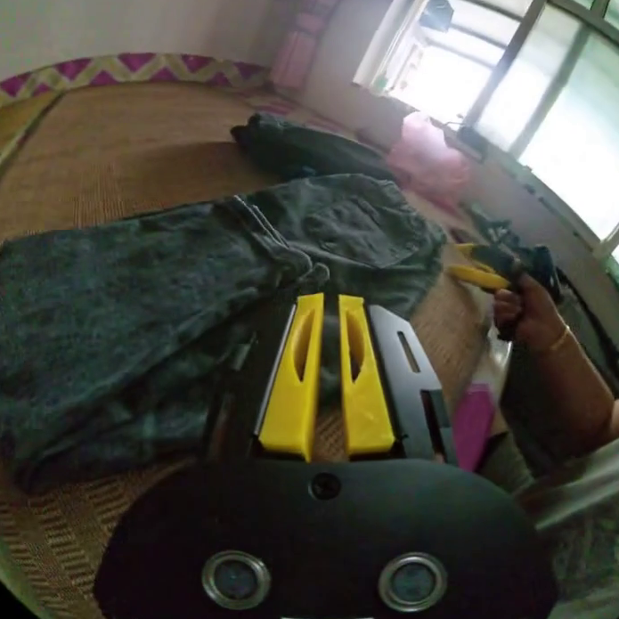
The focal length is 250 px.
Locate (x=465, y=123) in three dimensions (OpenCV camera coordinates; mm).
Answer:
(816, -996, 953)

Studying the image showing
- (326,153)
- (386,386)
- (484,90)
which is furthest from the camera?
(484,90)

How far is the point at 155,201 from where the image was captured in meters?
0.35

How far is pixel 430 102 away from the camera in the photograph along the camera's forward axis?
104.6 centimetres

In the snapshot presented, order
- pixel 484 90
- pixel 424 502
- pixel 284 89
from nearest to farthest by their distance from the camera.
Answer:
pixel 424 502 < pixel 484 90 < pixel 284 89

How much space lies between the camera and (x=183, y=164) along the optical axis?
0.45 metres

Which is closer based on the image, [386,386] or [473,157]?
[386,386]

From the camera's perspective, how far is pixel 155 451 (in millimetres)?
165

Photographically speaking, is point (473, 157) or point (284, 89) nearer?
point (473, 157)

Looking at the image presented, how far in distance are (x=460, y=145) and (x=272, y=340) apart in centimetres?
149.0

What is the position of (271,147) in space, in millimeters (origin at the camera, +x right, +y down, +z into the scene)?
(-95, -367, 504)

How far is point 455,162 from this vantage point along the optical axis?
2.624 ft

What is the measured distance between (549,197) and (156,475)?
1.68 meters

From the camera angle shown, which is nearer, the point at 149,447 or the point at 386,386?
the point at 386,386

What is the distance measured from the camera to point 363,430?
0.07 meters

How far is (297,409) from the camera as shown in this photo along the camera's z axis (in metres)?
0.07

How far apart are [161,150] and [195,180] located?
0.585 feet

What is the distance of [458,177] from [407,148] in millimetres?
251

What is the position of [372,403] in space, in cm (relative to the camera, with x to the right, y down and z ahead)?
(1.9, 2.9, 7.2)

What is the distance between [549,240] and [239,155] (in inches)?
59.78

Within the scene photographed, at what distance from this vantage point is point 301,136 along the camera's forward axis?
19.78 inches

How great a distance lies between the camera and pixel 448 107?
1.00m

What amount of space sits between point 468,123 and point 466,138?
95 millimetres
